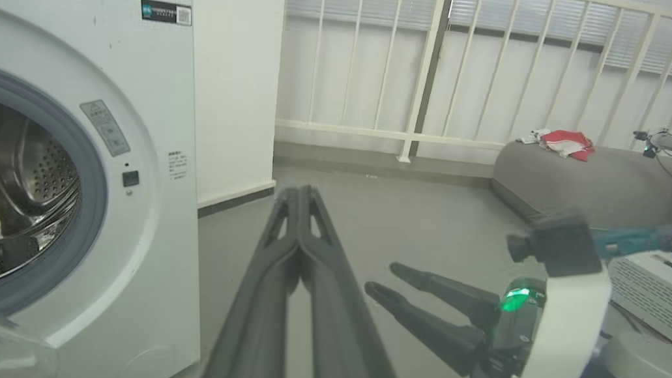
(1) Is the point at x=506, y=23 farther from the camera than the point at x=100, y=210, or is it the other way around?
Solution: point at x=506, y=23
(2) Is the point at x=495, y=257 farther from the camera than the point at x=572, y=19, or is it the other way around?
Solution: point at x=572, y=19
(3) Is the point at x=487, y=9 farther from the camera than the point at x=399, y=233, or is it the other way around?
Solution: point at x=487, y=9
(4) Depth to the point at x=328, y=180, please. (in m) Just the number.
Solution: 1.71
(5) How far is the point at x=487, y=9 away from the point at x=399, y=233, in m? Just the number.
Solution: 1.19
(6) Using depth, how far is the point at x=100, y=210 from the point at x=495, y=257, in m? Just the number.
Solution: 1.26
